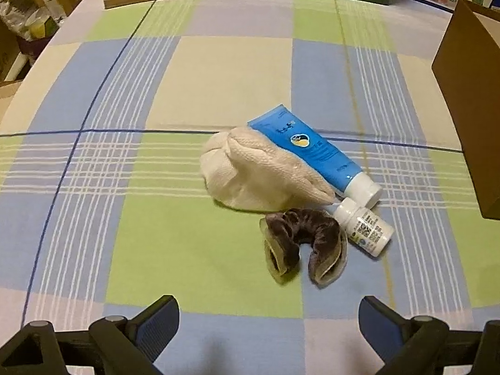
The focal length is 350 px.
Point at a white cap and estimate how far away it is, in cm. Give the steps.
Location: (362, 189)
Opposite edges: (350, 181), (378, 199)
Apparent size = √((378 - 350)² + (199 - 181)²) = 33 px
Physical size ≈ 2.8 cm
Distance from the camera = focal length × physical size / apparent size = 350 × 2.8 / 33 = 29.7 cm
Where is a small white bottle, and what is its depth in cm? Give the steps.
Location: (362, 225)
Opposite edges: (333, 205), (386, 244)
Apparent size = √((386 - 333)² + (244 - 205)²) = 66 px
Physical size ≈ 5.1 cm
Distance from the camera = focal length × physical size / apparent size = 350 × 5.1 / 66 = 27.0 cm
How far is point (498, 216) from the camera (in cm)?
29.3
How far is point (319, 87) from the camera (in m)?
0.367
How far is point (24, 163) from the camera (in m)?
0.290
